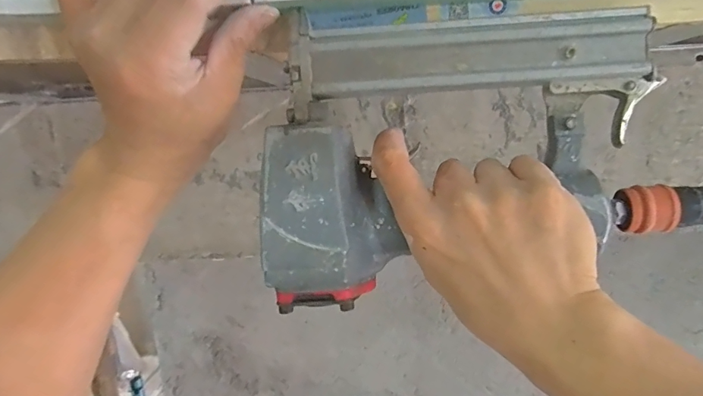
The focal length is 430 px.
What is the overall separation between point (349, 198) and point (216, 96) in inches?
3.75

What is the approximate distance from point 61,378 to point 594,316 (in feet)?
0.928

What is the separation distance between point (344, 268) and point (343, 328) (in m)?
0.504

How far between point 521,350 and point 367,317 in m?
0.518

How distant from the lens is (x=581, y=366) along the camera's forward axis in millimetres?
190

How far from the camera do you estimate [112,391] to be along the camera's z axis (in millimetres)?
2101

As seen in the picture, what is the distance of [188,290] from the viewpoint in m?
0.738

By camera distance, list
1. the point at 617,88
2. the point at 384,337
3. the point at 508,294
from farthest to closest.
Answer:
the point at 384,337 > the point at 617,88 > the point at 508,294

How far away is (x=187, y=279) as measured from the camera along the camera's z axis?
0.729 meters

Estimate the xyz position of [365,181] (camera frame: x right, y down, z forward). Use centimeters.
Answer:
(0.9, -1.0, 25.5)

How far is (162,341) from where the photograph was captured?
0.767 meters

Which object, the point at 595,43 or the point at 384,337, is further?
the point at 384,337

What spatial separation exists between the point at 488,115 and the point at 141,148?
1.271 feet

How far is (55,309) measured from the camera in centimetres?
24.8

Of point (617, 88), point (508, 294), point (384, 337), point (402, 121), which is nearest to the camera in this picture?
point (508, 294)

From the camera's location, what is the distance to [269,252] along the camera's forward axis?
9.55 inches

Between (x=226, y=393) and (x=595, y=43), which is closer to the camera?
(x=595, y=43)

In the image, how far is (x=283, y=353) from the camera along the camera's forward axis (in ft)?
2.432

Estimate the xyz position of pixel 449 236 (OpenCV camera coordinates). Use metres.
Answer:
(0.050, 0.020, 0.214)

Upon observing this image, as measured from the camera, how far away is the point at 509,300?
0.204 meters

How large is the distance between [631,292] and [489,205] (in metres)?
0.595

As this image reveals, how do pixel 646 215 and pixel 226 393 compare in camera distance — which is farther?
pixel 226 393

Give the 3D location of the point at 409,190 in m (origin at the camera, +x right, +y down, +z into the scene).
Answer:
(0.031, -0.004, 0.227)
